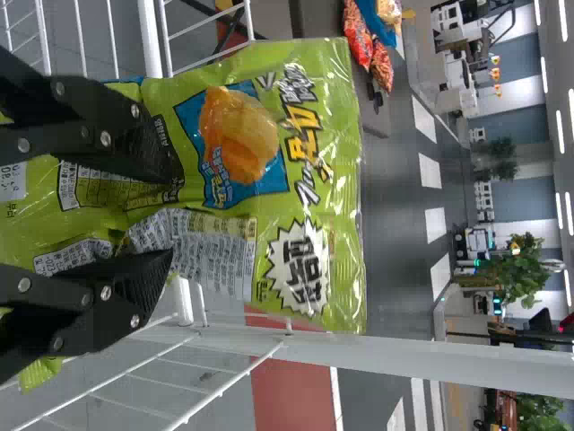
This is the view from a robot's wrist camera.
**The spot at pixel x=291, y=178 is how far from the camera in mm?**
165 mm.

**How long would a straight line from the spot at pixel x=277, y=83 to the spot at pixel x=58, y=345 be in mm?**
143 mm.

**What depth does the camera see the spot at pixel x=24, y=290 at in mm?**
98 mm.

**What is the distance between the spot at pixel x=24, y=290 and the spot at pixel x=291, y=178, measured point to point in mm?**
107 mm.

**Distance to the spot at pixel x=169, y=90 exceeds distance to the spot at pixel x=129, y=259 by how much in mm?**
28 mm.

